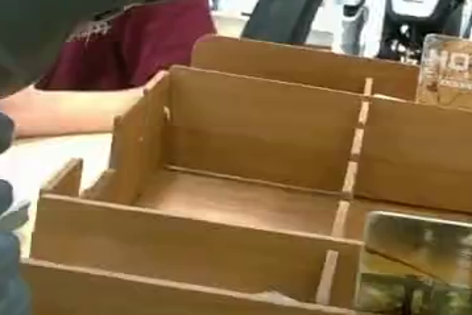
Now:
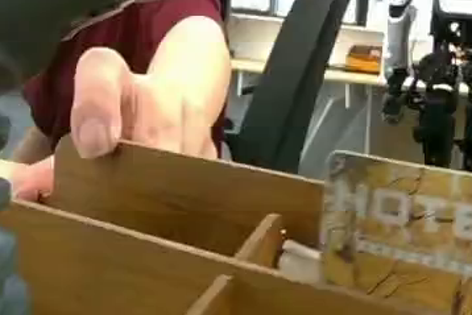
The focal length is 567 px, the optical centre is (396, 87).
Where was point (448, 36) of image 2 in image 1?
[399, 37]
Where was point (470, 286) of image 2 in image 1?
out of view
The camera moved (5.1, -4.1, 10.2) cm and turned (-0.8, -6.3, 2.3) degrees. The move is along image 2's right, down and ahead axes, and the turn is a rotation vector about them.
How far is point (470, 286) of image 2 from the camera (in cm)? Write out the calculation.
Same point in image 1: out of view, so can't triangulate
Estimated depth ≈ 12.0 cm
